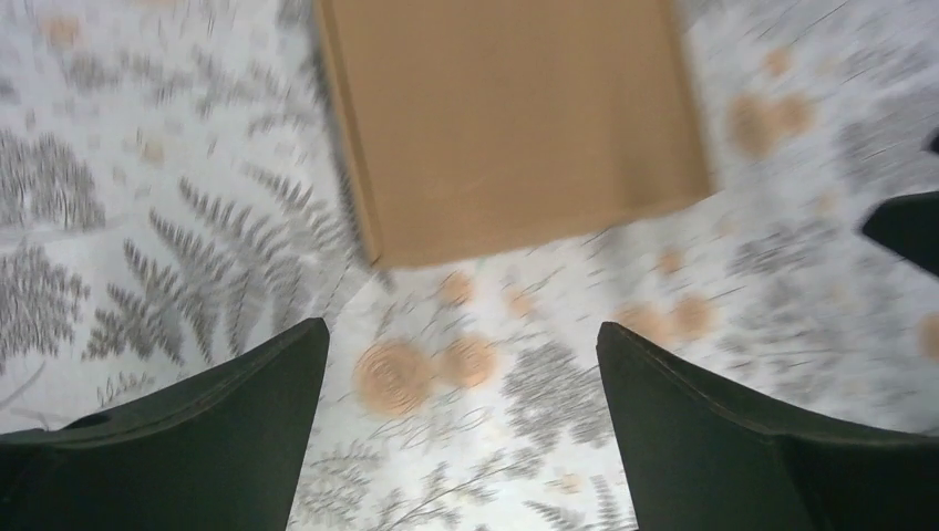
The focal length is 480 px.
In the gripper's forward direction, the gap from the tips to the cardboard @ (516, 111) measures 0.135 m.
The off-center distance of the cardboard from the gripper centerline is 0.025 m to the right.
